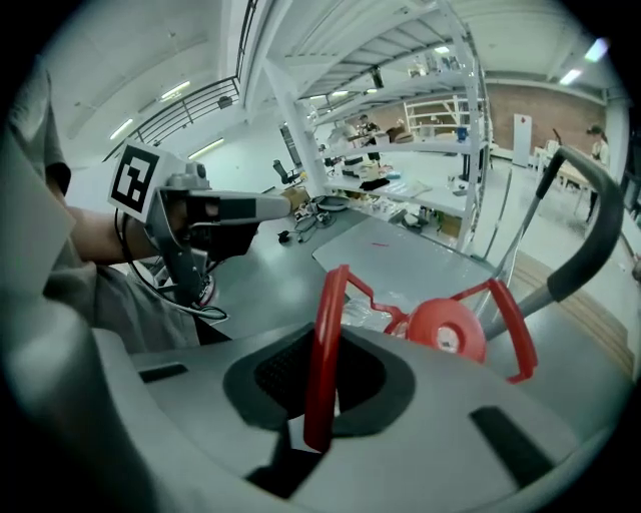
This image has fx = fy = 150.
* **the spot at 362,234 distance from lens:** 115.6 cm
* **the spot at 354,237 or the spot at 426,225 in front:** the spot at 354,237
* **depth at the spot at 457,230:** 110.0 cm
